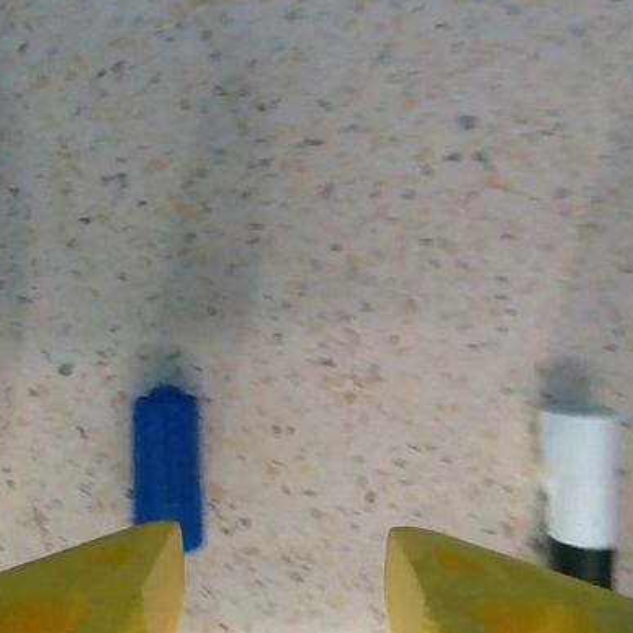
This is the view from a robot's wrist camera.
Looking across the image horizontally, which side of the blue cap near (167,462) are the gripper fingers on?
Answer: Right
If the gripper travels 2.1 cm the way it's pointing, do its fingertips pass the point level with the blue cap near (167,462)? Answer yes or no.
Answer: No
